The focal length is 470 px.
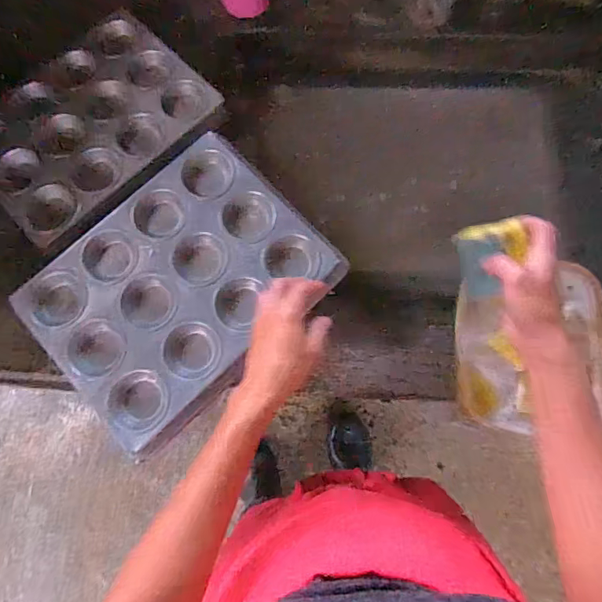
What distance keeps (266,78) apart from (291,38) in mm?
77

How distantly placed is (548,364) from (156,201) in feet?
1.52

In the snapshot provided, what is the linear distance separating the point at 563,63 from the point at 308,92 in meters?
0.41

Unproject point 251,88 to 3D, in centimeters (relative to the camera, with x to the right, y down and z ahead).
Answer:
(-8.7, -37.6, 79.9)

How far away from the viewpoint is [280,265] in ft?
1.83

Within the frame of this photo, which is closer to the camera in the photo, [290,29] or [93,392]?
[93,392]

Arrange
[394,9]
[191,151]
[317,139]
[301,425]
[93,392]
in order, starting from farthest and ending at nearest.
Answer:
1. [301,425]
2. [317,139]
3. [394,9]
4. [191,151]
5. [93,392]

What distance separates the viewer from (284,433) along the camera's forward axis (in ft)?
4.12

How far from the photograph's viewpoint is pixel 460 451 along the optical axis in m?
1.24

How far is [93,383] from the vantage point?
0.53m

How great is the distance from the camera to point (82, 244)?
22.28 inches

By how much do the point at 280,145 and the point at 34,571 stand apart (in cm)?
127.2

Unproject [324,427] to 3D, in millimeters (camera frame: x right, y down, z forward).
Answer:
(63, 334, 1275)

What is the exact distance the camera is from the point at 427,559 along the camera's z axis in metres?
0.40

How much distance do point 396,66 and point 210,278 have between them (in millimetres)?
527

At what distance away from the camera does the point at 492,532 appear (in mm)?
1201

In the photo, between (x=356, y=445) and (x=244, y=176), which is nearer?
(x=244, y=176)

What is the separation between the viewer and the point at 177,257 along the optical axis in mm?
564

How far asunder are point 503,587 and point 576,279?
347mm

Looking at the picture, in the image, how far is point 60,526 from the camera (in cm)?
130.5

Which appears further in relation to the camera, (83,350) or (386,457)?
(386,457)

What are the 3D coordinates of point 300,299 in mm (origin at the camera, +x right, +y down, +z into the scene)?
(-1, -3, 451)

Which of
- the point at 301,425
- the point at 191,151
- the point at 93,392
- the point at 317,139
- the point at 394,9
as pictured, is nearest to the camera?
the point at 93,392
